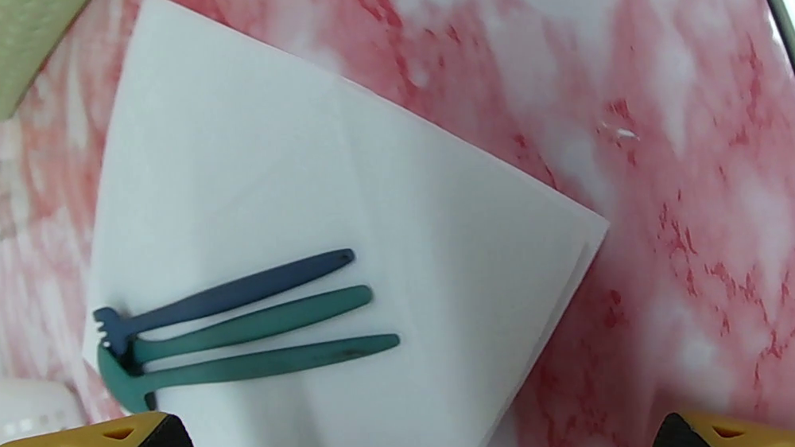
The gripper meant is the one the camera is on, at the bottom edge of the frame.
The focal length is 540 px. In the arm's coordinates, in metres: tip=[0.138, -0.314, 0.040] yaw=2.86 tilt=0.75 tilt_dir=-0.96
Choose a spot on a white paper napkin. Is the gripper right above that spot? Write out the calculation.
White paper napkin: pixel (306, 207)
Going straight down, the gripper lands at: (476, 380)
Offset right in the picture ≈ -0.052 m
Offset up in the picture ≈ 0.038 m
Picture right, in the arm's axes = (cos(yaw), sin(yaw)) = (cos(2.86), sin(2.86)) = (-0.961, 0.278)
Picture up, in the arm's axes = (-sin(yaw), cos(yaw)) = (-0.278, -0.961)
Move = offset right * picture right + offset up * picture up = -0.052 * (-0.961, 0.278) + 0.038 * (-0.278, -0.961) = (0.039, -0.051) m
Goal = tip + move = (0.138, -0.314) + (0.039, -0.051) = (0.177, -0.365) m
Length of the move = sqrt(0.039^2 + (-0.051)^2) = 0.064 m
Lined up (within 0.02 m)? 0.064 >= 0.02, so no
